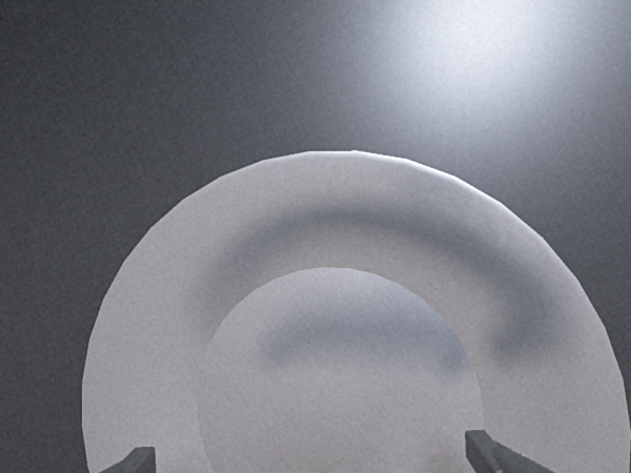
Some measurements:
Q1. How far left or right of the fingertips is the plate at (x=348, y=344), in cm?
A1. That's 1.5 cm to the right.

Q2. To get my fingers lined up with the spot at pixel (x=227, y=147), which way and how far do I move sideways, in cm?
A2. Should be 4.6 cm to the left.

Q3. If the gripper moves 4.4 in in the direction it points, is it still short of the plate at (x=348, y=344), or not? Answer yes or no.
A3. no

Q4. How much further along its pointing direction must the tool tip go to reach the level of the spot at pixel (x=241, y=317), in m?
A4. 0.060 m from the fingertips.

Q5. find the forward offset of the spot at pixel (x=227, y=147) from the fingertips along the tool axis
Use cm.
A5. 6.5 cm or so.

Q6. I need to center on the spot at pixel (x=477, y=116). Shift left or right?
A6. Going by the photo, right.

